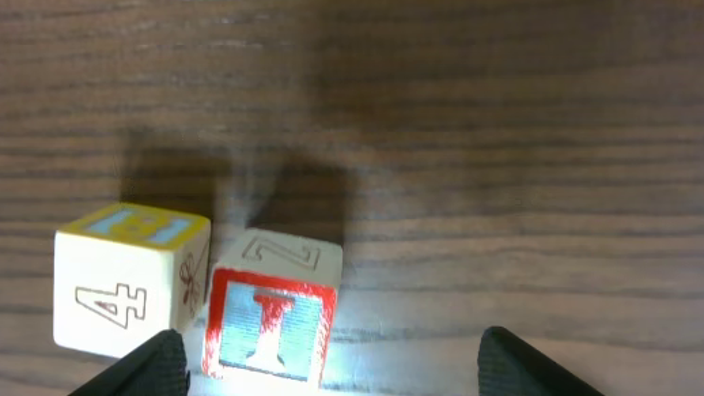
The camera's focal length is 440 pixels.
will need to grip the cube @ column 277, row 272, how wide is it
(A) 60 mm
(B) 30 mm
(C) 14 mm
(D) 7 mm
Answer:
(B) 30 mm
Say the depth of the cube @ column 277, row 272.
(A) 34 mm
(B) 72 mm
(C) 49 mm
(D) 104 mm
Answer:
(D) 104 mm
